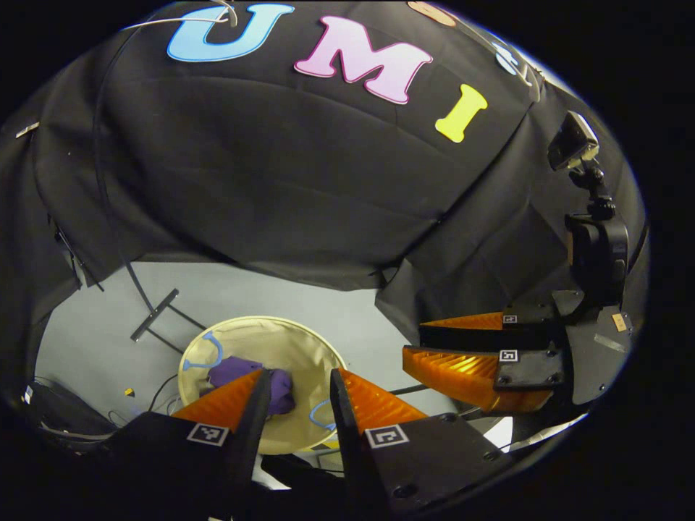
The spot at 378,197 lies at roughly 78.0 centimeters from the camera.
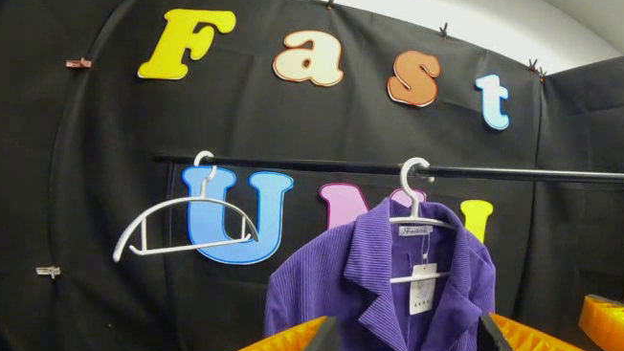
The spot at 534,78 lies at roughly 110.5 centimeters from the camera.
